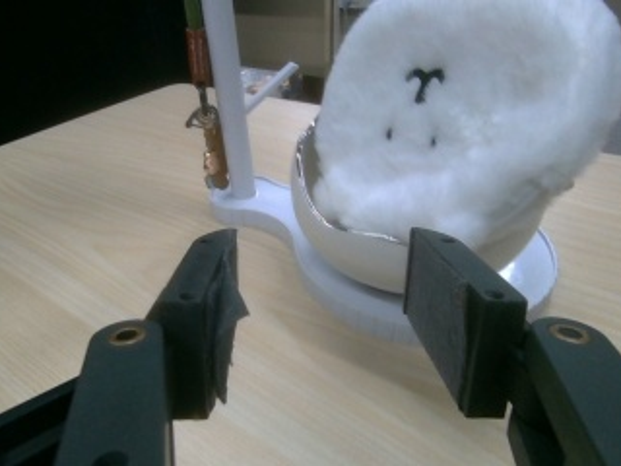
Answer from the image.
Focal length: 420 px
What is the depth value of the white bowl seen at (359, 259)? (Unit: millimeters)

208

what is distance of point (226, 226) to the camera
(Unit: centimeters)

32.8

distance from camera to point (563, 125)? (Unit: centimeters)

14.7

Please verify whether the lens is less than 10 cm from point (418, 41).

No.

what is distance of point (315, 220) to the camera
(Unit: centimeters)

21.6

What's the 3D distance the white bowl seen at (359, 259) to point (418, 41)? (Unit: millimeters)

106

